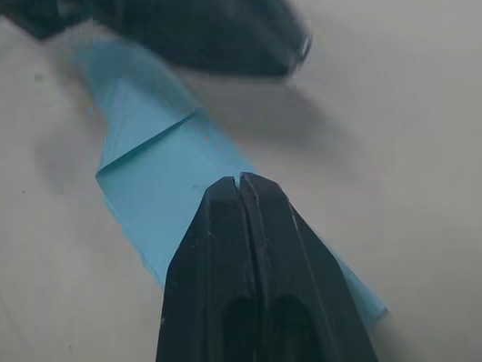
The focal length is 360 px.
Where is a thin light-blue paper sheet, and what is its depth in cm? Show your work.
Location: (165, 153)
Endpoints: (100, 185), (197, 102)
Span in the image = √((197 − 100)² + (185 − 102)²) = 128 px
Real span ≈ 4.2 cm
Distance = focal length × real span ÷ span in the image = 360 × 4.2 ÷ 128 = 11.8 cm
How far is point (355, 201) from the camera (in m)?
0.10
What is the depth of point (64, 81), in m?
0.15
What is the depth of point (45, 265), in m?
0.11
